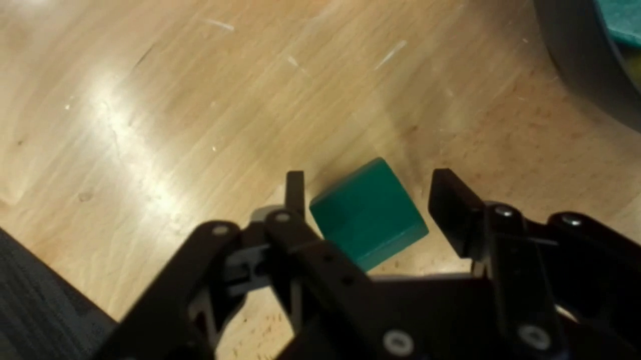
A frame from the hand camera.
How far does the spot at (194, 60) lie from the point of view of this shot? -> 19.0 cm
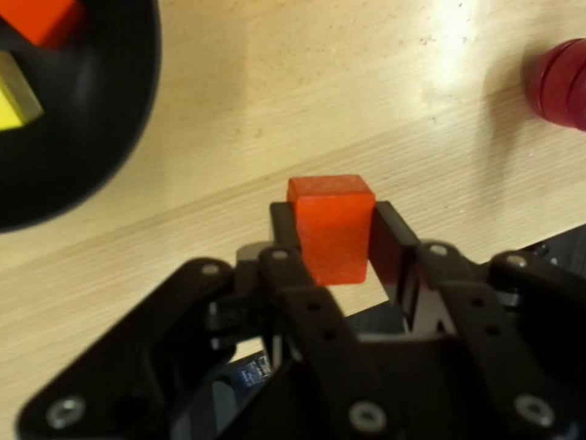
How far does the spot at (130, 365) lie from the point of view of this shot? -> 8.4 cm
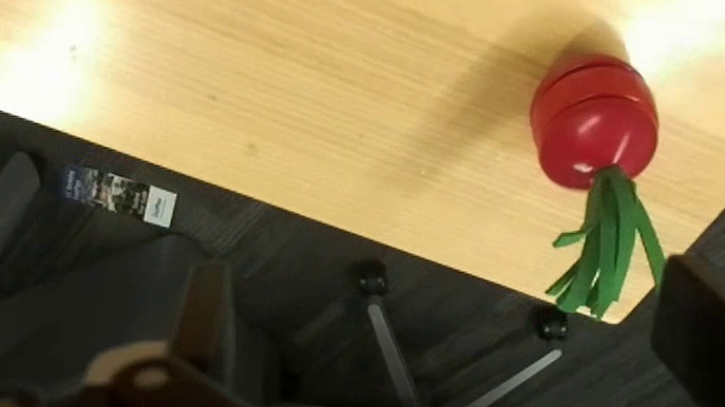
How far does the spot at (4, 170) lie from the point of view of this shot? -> 135.9 cm
